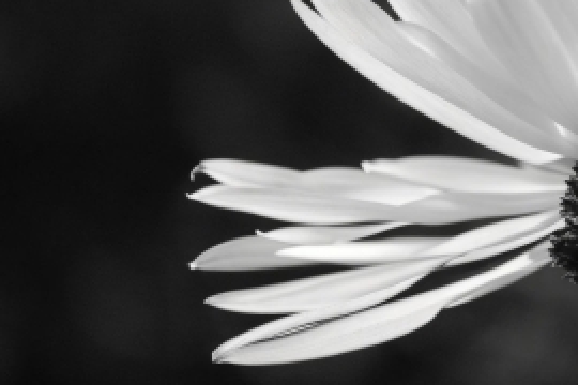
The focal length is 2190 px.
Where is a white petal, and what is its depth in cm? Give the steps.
Pixel: (373, 317)
Opposite edges: (219, 360), (544, 262)
Apparent span = sqrt((544 - 219)^2 + (360 - 262)^2) = 339 px
Real span ≈ 2.9 cm
Distance from the camera = focal length * real span / apparent span = 2190 * 2.9 / 339 = 18.7 cm
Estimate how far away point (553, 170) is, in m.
0.19
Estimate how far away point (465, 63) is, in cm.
17.8
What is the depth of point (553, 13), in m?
0.17
